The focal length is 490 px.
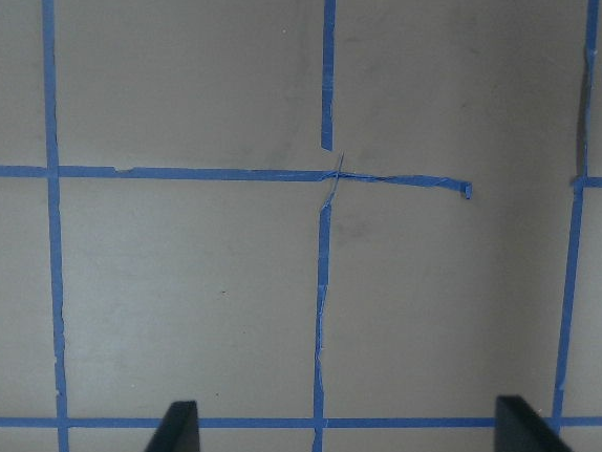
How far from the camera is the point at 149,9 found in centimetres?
42.5

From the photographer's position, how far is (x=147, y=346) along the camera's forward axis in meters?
0.459

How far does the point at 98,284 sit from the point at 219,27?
256 millimetres

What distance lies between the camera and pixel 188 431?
0.133 meters

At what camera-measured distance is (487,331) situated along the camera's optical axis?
46.7cm

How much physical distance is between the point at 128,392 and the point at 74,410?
0.178 feet

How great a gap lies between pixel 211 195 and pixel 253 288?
0.311 ft

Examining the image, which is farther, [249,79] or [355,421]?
[355,421]

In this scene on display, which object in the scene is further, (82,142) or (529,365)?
(529,365)

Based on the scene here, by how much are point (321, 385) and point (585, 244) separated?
0.940 feet

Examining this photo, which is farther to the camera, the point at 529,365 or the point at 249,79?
the point at 529,365

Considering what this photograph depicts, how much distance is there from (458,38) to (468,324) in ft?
0.870

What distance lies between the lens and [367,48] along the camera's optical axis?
0.434 meters

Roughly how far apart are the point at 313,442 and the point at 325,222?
217 millimetres

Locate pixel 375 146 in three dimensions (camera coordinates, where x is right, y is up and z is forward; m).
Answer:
(0.068, 0.073, 0.444)

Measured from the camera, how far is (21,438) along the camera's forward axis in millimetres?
465

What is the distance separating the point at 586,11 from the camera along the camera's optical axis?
43.6cm

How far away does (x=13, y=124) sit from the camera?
43.3 cm

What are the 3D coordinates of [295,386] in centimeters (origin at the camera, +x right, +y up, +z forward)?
(-0.6, -15.5, 46.8)

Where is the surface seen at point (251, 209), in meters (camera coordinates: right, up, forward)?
(-0.046, 0.015, 0.447)

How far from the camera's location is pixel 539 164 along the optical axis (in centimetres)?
45.0
